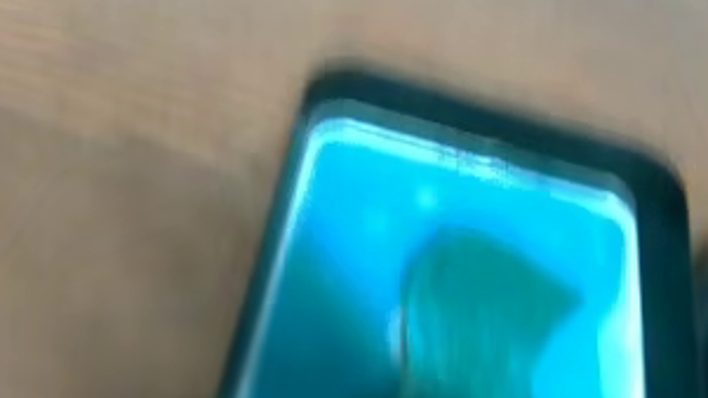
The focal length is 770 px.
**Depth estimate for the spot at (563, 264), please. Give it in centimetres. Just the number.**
36.4

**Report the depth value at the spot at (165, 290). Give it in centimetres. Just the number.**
31.6

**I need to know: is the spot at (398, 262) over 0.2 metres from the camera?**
Yes

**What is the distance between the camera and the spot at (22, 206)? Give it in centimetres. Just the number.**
32.6

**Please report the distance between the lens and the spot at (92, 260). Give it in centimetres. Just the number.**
31.8

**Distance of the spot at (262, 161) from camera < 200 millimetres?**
No

